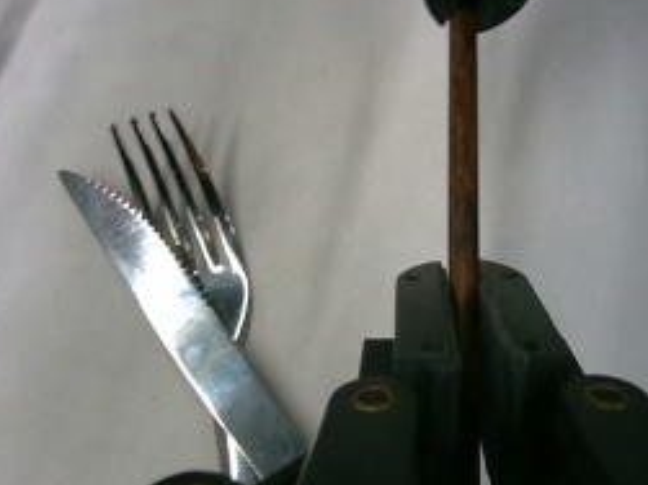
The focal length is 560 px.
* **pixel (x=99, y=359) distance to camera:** 15.8 cm
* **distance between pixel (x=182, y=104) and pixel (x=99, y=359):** 7.6 cm
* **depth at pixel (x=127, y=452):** 15.0 cm
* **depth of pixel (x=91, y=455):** 15.1 cm
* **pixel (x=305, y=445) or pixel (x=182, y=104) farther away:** pixel (x=182, y=104)
